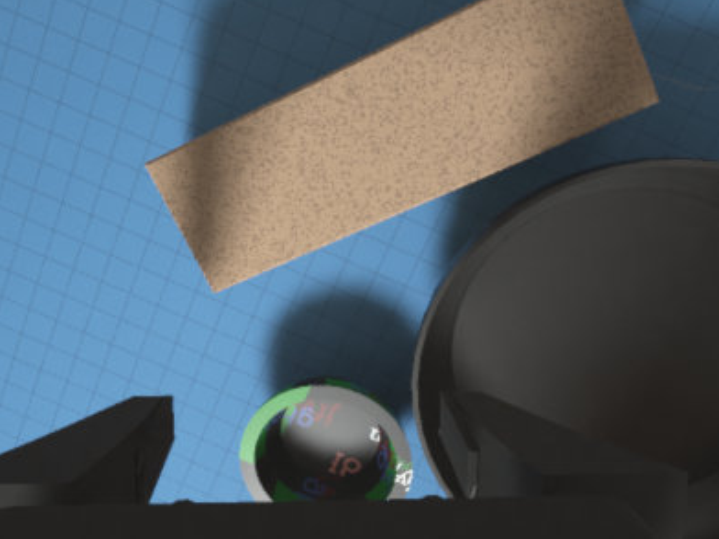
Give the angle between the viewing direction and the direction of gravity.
19 degrees
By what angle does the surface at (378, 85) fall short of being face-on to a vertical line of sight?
0 degrees
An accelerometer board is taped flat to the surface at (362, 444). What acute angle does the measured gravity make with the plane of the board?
90 degrees
